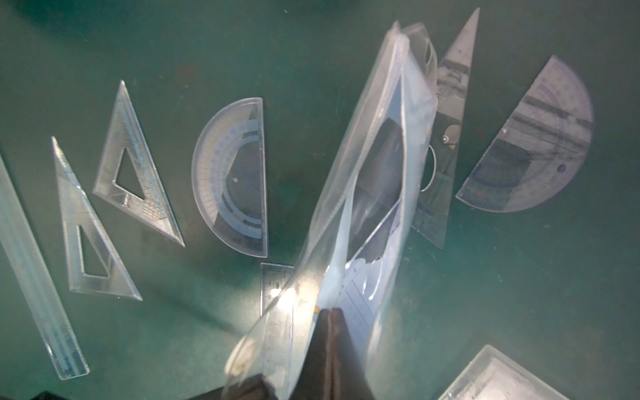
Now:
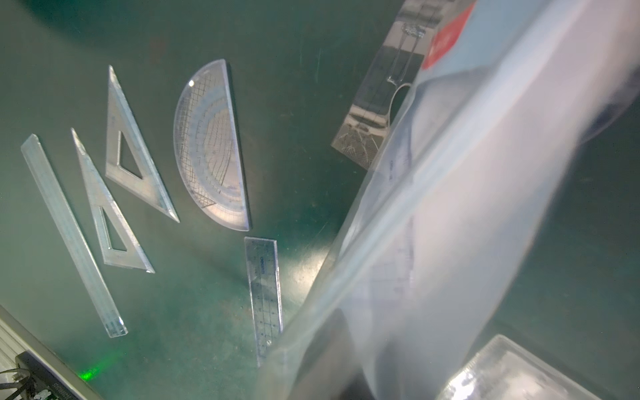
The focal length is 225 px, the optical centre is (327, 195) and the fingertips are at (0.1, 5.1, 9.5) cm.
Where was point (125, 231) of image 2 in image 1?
[109, 254]
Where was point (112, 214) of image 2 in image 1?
[94, 234]
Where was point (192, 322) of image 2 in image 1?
[183, 354]
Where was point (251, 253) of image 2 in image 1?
[266, 278]
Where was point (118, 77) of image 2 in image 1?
[130, 93]
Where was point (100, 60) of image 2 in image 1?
[109, 72]
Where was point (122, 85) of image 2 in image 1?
[133, 101]
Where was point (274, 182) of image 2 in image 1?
[298, 213]
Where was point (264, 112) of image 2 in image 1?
[297, 149]
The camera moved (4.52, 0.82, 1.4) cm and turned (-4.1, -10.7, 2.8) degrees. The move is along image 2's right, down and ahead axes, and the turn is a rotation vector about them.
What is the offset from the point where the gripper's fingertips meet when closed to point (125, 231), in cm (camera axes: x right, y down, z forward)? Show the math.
In image 1: (109, 254)
Lens distortion: small
Without the rotation = (109, 254) rotated by (4.1, 10.7, -2.8) degrees = (183, 238)
Disparity in x = 183 - 125 = 58 px
Pixels from centre = 183 - 327 = -144 px
Depth = (focal length × move right - pixels from centre × move ahead) / disparity = (225 × 4.52 - (-144) × 1.4) / 58 = (1017 - (-201.6)) / 58 = 1218.6 / 58 = 21.0 cm
Right of the camera ≈ -19.1 cm
Down from the camera ≈ 3.2 cm
Offset = (right, down, depth) - fingertips = (-19.1, 3.2, 21.0) - (0.1, 5.1, 9.5) = (-19.2, -1.9, 11.5) cm
If I closed now, would that point be between the fingertips? no
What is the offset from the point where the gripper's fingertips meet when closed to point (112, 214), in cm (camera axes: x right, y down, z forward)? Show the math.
In image 1: (94, 234)
Lens distortion: small
Without the rotation = (94, 234) rotated by (4.1, 10.7, -2.8) degrees = (171, 222)
Disparity in x = 171 - 112 = 59 px
Pixels from centre = 171 - 327 = -156 px
Depth = (focal length × move right - pixels from centre × move ahead) / disparity = (225 × 4.52 - (-156) × 1.4) / 59 = (1017 - (-218.4)) / 59 = 1235.4 / 59 = 20.9 cm
Right of the camera ≈ -20.1 cm
Down from the camera ≈ 1.7 cm
Offset = (right, down, depth) - fingertips = (-20.1, 1.7, 20.9) - (0.1, 5.1, 9.5) = (-20.2, -3.4, 11.4) cm
If I closed now, would that point be between the fingertips? no
